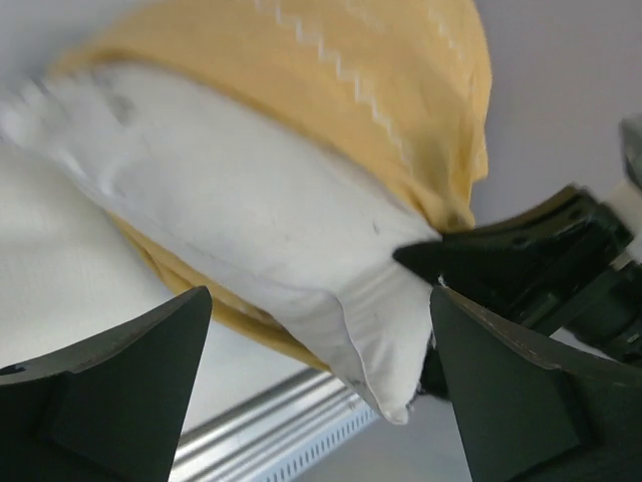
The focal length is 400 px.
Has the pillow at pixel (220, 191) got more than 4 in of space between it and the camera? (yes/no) Yes.
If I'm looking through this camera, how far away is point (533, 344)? 8.8 cm.
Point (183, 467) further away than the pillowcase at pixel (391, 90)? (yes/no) Yes.
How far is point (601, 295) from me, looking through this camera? 22.2 cm.
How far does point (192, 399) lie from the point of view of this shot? 44.1 cm.
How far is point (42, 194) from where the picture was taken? 33.7 cm.
